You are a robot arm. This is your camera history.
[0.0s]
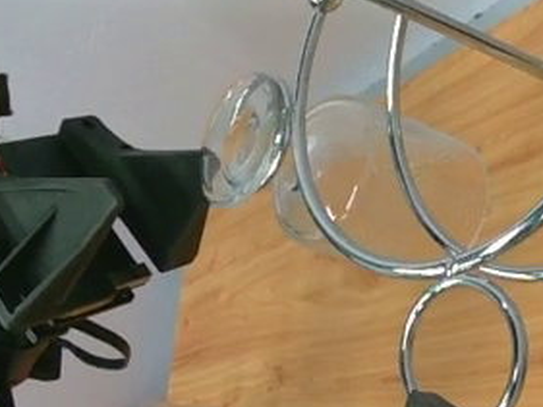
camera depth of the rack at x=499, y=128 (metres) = 0.609
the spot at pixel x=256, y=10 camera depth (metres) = 0.719
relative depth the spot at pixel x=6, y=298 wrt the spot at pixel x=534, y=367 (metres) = -0.158
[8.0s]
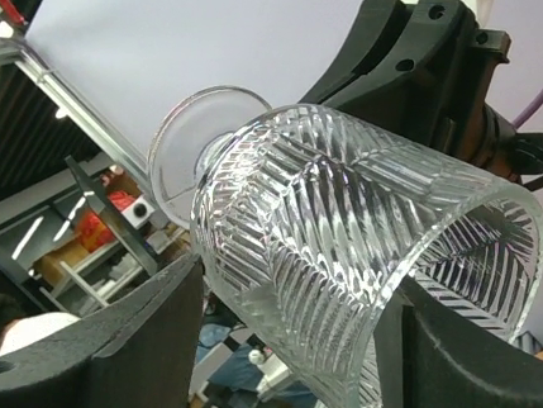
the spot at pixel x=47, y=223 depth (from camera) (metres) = 4.676
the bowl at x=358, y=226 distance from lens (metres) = 0.125
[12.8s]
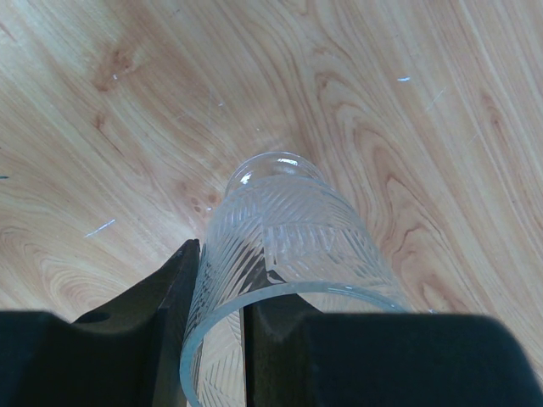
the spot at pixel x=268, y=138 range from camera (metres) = 0.213
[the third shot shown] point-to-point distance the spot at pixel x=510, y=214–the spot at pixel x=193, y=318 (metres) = 0.234
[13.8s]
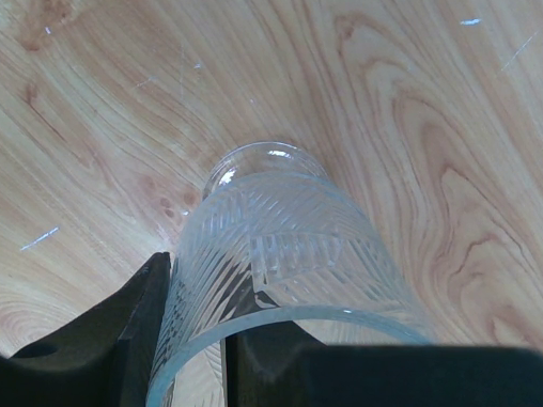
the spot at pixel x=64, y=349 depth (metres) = 0.070
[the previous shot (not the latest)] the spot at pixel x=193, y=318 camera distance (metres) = 0.098
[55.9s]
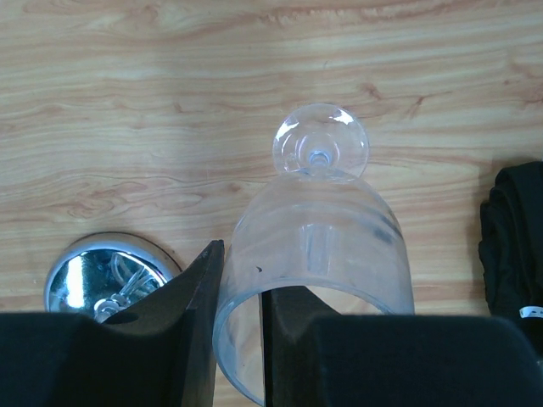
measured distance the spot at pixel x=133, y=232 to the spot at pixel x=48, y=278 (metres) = 0.094
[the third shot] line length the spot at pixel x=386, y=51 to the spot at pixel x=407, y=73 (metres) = 0.018
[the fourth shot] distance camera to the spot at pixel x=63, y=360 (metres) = 0.061
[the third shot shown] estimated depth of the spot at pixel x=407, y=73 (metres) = 0.211
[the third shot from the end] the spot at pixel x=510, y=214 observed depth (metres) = 0.252
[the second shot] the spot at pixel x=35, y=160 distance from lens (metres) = 4.588
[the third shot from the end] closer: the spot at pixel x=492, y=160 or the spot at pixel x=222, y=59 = spot at pixel x=222, y=59
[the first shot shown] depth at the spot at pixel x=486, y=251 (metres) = 0.229
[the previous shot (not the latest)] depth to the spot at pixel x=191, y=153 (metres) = 0.191
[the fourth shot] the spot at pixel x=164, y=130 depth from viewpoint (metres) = 0.186
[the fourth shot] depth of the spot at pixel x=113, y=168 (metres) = 0.190
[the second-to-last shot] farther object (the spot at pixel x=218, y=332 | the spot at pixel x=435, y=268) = spot at pixel x=435, y=268
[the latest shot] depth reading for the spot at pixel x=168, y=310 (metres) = 0.077
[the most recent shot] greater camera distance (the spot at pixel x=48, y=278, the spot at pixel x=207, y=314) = spot at pixel x=48, y=278
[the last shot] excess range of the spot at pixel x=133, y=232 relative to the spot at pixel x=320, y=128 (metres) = 0.081
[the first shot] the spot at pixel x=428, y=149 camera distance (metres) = 0.346
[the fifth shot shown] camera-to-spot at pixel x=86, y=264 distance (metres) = 0.331
